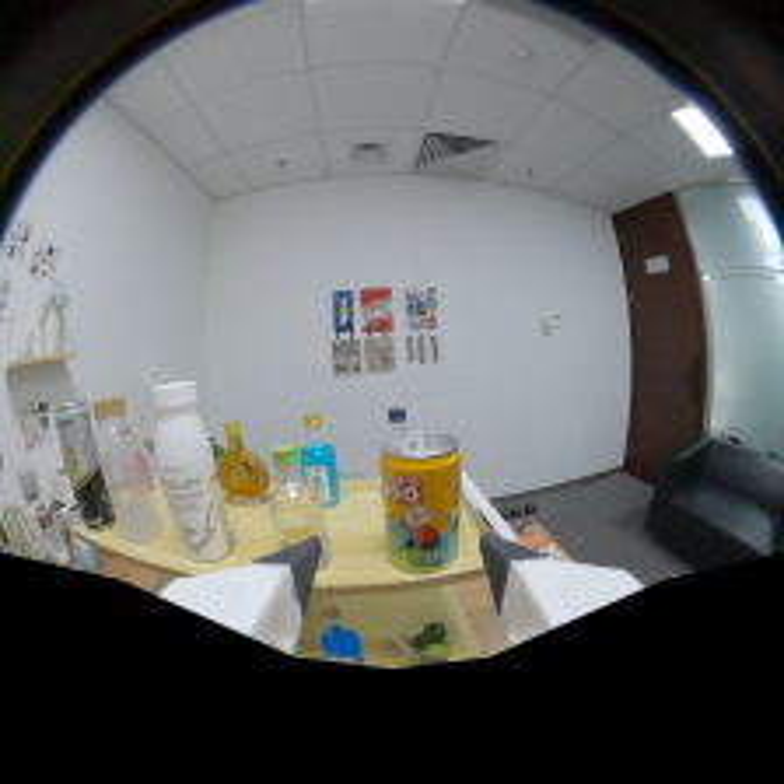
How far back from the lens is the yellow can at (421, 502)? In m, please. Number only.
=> 0.182
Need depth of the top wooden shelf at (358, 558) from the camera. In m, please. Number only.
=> 0.216
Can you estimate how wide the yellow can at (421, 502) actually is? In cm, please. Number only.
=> 4.8
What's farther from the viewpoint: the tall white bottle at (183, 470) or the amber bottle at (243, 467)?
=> amber bottle
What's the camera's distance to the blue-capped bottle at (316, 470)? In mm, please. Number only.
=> 292
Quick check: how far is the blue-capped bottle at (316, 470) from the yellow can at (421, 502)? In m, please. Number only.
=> 0.145
